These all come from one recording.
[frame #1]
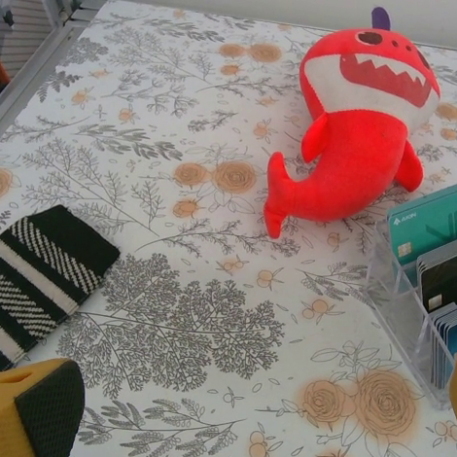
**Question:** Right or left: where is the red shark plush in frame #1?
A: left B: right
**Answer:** B: right

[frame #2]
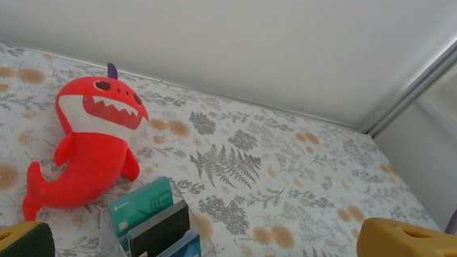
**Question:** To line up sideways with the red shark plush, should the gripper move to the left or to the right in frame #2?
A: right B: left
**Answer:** B: left

